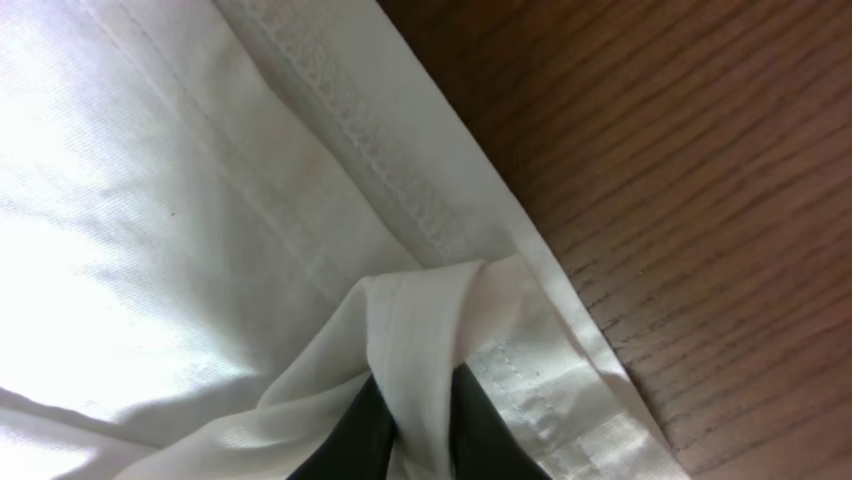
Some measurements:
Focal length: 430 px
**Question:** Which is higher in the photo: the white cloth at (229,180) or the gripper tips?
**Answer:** The white cloth at (229,180).

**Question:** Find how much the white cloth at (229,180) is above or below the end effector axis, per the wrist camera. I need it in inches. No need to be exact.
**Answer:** up: 2

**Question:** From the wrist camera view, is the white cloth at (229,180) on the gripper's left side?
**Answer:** Yes.

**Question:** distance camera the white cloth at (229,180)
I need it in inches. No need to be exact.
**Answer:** 3

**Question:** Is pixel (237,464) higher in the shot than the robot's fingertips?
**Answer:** No.

